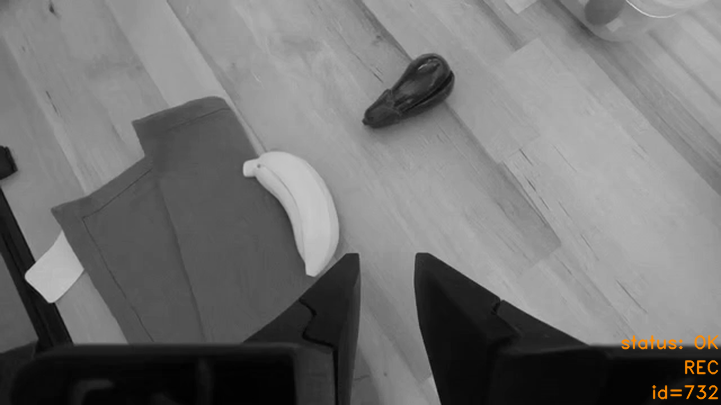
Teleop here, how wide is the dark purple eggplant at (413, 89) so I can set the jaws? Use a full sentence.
The dark purple eggplant at (413, 89) has a width of 0.029 m.
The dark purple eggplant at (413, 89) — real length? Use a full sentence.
The longest side of the dark purple eggplant at (413, 89) is approximately 0.066 m.
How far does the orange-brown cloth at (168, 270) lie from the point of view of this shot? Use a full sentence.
In camera coordinates, the orange-brown cloth at (168, 270) has a depth of 0.273 m.
